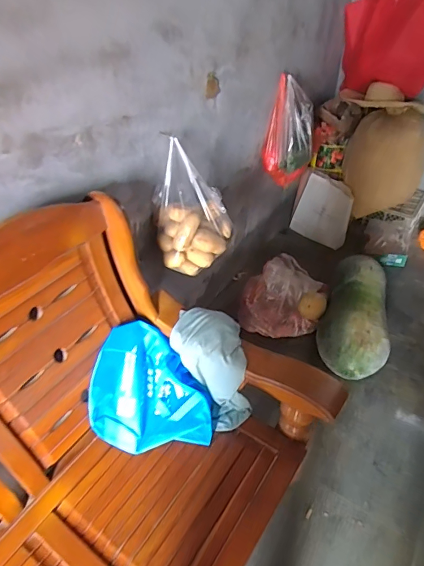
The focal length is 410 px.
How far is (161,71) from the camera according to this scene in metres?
1.181

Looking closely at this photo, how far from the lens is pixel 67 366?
107.9 cm

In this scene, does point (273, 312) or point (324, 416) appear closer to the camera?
point (324, 416)

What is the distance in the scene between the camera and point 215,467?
1.098 meters

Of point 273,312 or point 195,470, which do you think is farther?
point 273,312

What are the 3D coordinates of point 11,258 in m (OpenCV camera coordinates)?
(-0.428, -0.052, 0.883)

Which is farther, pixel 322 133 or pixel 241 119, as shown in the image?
pixel 322 133

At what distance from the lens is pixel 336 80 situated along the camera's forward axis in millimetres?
2291

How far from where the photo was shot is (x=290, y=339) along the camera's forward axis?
1827 mm

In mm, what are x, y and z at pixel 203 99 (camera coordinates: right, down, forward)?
(-27, -611, 1385)

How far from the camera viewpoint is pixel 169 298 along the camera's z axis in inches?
49.97

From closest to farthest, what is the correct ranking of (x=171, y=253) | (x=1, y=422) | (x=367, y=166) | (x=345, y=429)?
(x=1, y=422) < (x=171, y=253) < (x=345, y=429) < (x=367, y=166)

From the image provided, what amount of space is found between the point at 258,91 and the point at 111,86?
0.802 metres

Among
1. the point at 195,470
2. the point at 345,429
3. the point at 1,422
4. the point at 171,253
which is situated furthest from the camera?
the point at 345,429

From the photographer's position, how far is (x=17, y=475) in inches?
40.29

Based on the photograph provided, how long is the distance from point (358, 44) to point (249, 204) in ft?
3.482

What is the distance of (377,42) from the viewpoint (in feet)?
6.582

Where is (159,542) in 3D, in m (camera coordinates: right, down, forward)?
(-0.123, 0.610, 0.976)

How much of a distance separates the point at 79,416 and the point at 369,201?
1792mm

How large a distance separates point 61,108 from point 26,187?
199 mm

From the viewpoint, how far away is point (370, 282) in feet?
6.001

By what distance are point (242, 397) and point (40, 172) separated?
32.12 inches

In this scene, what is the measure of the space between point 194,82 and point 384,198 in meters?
1.321
